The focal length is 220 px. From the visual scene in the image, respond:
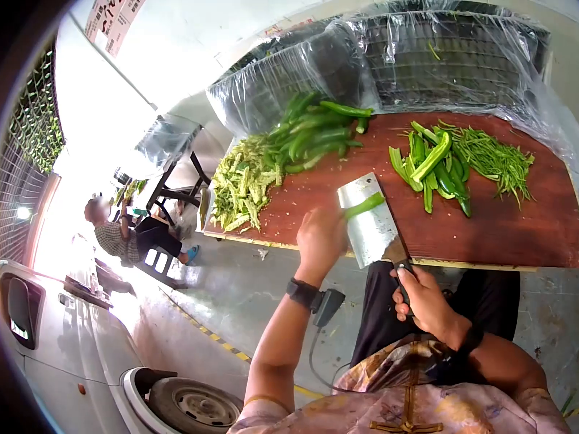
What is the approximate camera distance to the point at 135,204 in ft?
4.775

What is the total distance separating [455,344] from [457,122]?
1.598 feet

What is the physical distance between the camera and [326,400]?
0.742ft

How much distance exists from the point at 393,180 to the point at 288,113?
350mm

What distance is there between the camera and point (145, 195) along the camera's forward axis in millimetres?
1383

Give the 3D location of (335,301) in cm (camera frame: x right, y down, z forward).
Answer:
(7.4, 14.3, 35.2)

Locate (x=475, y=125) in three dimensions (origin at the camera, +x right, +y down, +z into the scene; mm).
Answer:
(418, -229, 351)

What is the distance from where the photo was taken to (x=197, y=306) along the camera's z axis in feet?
5.040

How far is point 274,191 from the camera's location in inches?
22.65

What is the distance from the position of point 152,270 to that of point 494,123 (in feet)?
8.273

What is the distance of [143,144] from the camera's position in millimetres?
1186

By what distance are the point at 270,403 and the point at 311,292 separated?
195 mm

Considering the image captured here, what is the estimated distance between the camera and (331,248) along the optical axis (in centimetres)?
36.2

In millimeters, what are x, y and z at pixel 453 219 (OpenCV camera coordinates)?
(282, 0, 310)

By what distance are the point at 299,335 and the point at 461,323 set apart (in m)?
0.250

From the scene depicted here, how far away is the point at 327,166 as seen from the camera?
1.698ft

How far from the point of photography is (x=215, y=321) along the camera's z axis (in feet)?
4.592
